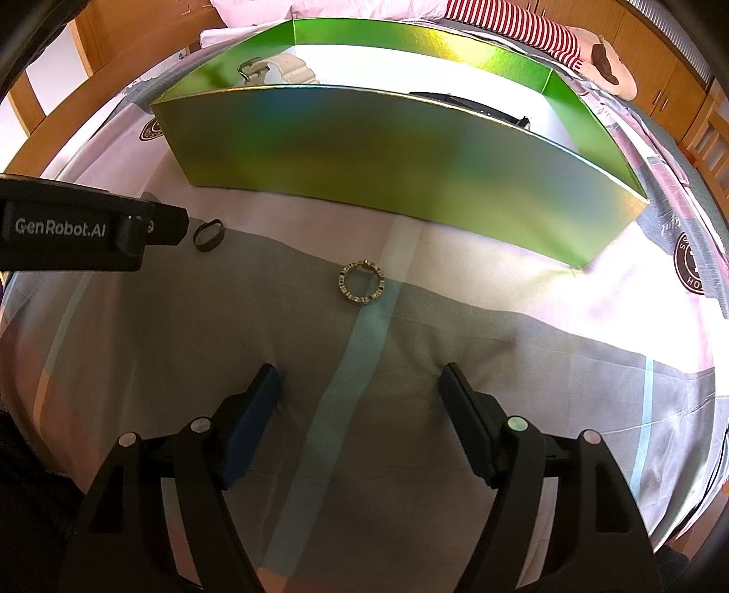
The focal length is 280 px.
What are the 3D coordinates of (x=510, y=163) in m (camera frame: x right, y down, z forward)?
(0.065, -0.059, 0.100)

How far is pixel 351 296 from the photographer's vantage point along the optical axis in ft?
0.427

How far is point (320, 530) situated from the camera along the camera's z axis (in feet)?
0.288

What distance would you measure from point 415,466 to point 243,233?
0.478 feet

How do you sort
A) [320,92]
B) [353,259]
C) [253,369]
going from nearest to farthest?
[320,92] < [253,369] < [353,259]

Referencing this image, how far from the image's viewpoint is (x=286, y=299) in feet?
0.428

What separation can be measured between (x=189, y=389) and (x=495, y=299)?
158 millimetres

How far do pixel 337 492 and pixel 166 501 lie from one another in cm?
8.8

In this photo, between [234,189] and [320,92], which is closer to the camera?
[320,92]

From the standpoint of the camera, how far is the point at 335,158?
12.5 cm

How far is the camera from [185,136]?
11.9cm

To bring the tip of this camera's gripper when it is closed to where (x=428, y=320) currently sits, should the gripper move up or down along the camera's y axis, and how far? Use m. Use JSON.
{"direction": "up", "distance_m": 0.026}

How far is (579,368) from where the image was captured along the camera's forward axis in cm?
11.8

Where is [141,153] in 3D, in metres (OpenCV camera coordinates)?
(-0.216, -0.142, 0.186)

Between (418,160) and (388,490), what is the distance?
0.473 feet

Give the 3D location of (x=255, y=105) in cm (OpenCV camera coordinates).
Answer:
(-4.7, -8.7, 9.9)

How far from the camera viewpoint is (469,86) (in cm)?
21.4

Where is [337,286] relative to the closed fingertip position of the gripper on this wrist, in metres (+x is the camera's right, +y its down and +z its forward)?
(-0.012, -0.042, 0.005)

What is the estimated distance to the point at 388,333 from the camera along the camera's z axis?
0.412ft

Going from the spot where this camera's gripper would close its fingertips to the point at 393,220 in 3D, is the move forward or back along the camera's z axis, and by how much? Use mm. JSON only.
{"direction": "forward", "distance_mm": 22}

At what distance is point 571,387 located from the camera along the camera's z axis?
11.4 cm

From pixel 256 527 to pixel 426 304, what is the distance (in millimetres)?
133

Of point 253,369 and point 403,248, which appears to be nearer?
point 253,369

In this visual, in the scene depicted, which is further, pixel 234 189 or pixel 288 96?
pixel 234 189

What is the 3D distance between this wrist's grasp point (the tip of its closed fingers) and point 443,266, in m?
0.068

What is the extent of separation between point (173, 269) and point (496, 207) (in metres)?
0.179

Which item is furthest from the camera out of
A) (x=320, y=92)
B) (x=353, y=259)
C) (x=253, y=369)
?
(x=353, y=259)
